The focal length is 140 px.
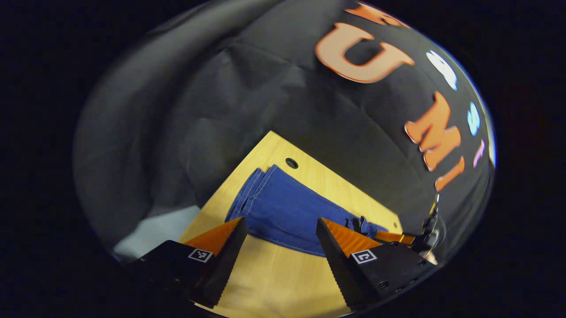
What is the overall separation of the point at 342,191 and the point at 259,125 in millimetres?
481

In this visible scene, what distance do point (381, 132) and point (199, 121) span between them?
71.5 cm

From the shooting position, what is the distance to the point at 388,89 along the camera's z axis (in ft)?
1.114

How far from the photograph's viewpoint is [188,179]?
22.51 inches

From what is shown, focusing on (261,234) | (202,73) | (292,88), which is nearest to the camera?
(261,234)

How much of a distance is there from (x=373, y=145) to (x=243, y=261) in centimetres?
62.4

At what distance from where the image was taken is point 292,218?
0.321 metres

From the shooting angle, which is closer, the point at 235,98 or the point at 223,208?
the point at 223,208

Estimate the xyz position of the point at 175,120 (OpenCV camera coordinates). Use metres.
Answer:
(-0.382, -0.166, 0.379)

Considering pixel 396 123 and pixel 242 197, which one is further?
pixel 396 123

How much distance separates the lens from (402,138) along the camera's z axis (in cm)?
43.4

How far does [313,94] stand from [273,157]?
307 millimetres

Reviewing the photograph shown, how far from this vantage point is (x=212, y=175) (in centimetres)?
62.2

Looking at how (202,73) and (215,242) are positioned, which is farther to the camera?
(202,73)

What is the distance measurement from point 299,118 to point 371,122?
0.289m

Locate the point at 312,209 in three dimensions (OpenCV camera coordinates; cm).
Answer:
(8.8, 15.7, 38.0)

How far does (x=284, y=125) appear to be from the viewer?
57.6cm

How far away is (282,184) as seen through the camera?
1.273 ft

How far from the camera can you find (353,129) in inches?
19.51

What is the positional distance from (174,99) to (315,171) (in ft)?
2.016

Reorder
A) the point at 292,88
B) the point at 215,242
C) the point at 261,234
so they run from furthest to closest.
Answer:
the point at 292,88 > the point at 261,234 > the point at 215,242

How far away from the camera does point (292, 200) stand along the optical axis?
36.4cm

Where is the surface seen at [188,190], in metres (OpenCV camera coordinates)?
(-0.492, 0.172, 0.607)
